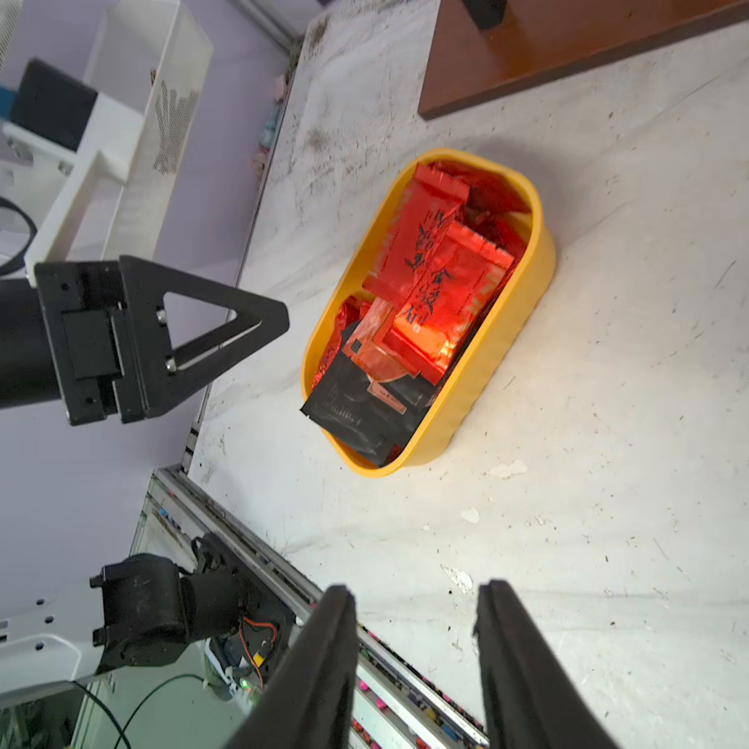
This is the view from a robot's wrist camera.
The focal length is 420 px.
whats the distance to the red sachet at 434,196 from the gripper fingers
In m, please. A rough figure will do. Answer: 0.30
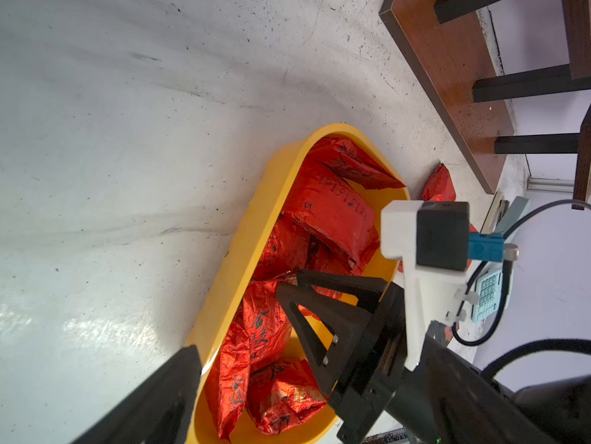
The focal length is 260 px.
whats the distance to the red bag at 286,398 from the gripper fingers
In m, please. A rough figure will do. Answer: 0.16
